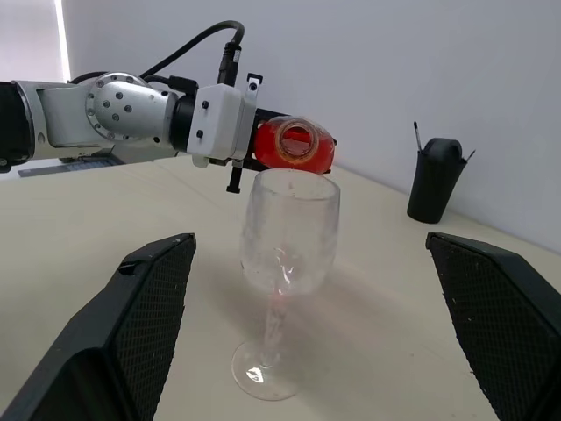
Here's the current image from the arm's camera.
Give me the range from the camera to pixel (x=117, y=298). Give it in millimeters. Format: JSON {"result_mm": 65}
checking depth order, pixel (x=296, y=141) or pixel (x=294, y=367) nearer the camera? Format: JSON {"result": "pixel (x=296, y=141)"}
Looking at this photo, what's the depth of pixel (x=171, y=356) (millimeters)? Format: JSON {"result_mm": 83}
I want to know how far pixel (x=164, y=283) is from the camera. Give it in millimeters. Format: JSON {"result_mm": 79}
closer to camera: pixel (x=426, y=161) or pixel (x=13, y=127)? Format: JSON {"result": "pixel (x=13, y=127)"}
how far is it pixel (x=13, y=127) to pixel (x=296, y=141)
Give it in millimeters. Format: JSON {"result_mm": 207}
